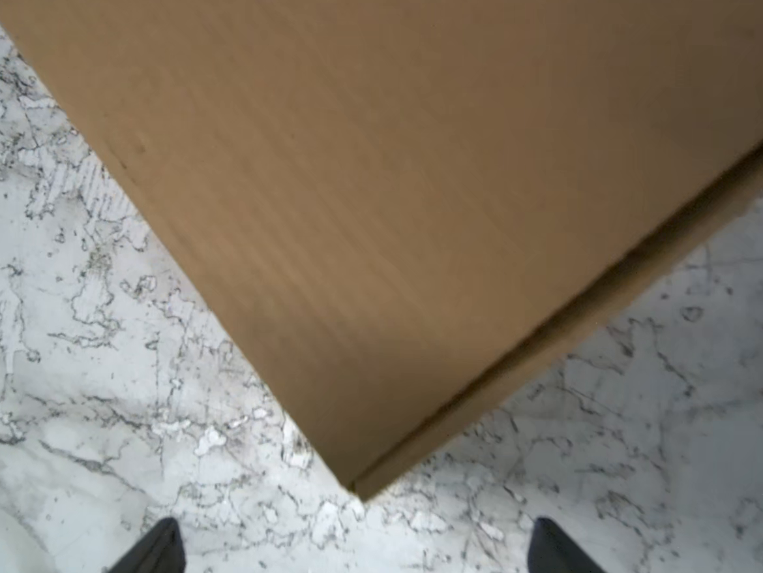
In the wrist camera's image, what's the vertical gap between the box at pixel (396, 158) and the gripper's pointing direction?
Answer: Up 2.9 inches.
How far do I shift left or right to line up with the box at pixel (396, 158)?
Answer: Right 0.2 inches.
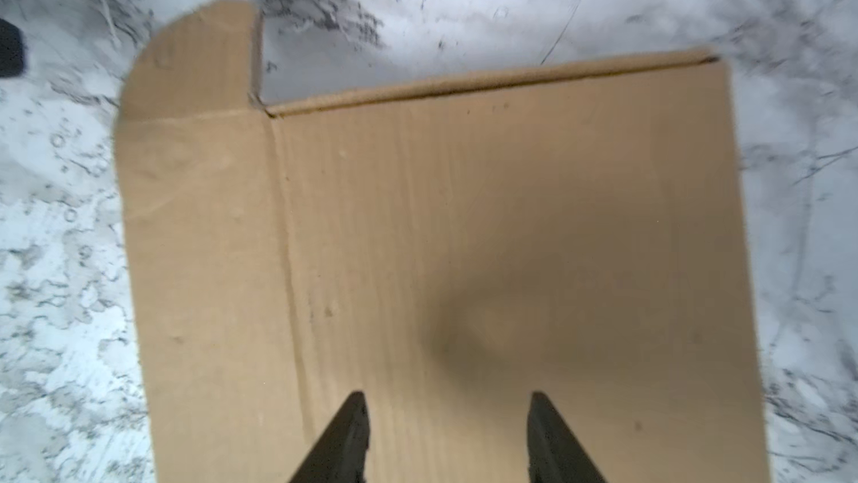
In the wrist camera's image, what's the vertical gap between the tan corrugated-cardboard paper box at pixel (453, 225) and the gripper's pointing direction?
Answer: Up 1.0 inches.
